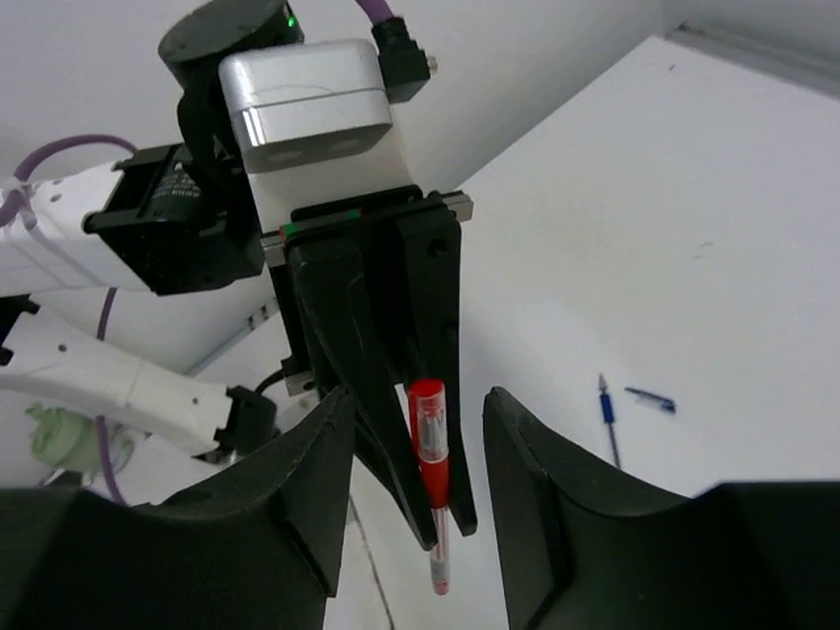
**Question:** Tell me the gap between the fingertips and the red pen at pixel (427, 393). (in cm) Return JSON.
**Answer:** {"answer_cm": 3.0}

